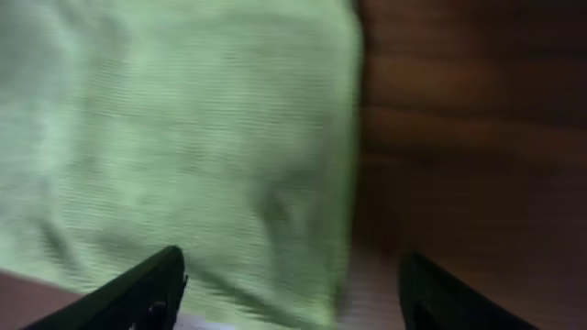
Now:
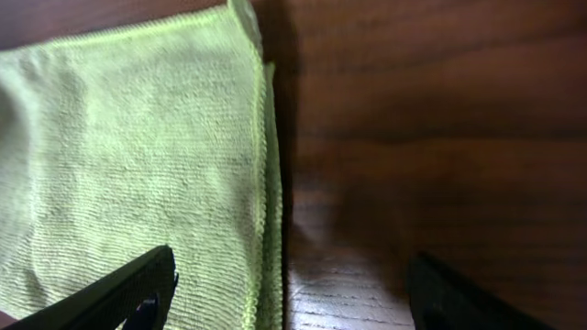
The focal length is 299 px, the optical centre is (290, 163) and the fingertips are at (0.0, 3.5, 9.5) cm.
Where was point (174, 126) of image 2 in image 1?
[247, 83]
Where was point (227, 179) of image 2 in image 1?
[304, 136]
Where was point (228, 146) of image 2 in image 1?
[311, 104]
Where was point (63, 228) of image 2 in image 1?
[95, 179]
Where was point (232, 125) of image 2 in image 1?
[317, 84]
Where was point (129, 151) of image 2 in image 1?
[186, 104]
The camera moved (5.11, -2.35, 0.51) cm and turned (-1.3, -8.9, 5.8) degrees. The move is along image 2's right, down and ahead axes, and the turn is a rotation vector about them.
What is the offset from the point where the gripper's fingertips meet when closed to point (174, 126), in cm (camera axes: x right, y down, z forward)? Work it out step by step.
In image 1: (247, 83)
Lens distortion: small
Without the rotation = (247, 83) rotated by (1.3, 8.9, -5.8) degrees = (285, 79)
Disparity in x = 285 - 174 = 111 px
Pixels from centre = 285 - 290 = -5 px
Depth = (focal length * move right - pixels from centre * move ahead) / disparity = (299 * 5.11 - (-5) * 0.51) / 111 = (1527.89 - (-2.55)) / 111 = 1530.44 / 111 = 13.8 cm
Right of the camera = (x - centre x) * depth / focal length = (174 - 290) * 13.8 / 299 = -5.4 cm
Down from the camera = (y - centre y) * depth / focal length = (126 - 163) * 13.8 / 299 = -1.7 cm
From the fingertips = (right, down, depth) - fingertips = (-5.4, -1.7, 13.8) - (0.0, 3.5, 9.5) = (-5.4, -5.2, 4.3) cm
Is that point where the fingertips would close? no
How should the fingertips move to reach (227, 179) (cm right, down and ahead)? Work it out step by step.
In image 1: (304, 136)
Lens distortion: small
Without the rotation = (304, 136) rotated by (1.3, 8.9, -5.8) degrees = (348, 125)
Disparity in x = 348 - 227 = 121 px
Pixels from centre = 348 - 290 = 58 px
Depth = (focal length * move right - pixels from centre * move ahead) / disparity = (299 * 5.11 - 58 * 0.51) / 121 = (1527.89 - 29.58) / 121 = 1498.31 / 121 = 12.4 cm
Right of the camera = (x - centre x) * depth / focal length = (227 - 290) * 12.4 / 299 = -2.6 cm
Down from the camera = (y - centre y) * depth / focal length = (179 - 163) * 12.4 / 299 = 0.7 cm
From the fingertips = (right, down, depth) - fingertips = (-2.6, 0.7, 12.4) - (0.0, 3.5, 9.5) = (-2.6, -2.8, 2.9) cm
Is that point where the fingertips would close? no
